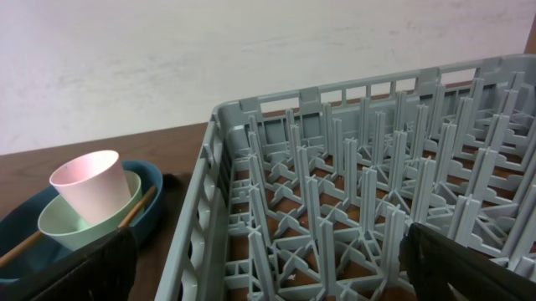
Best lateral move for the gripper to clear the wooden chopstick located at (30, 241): right.
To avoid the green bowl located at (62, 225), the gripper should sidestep right.
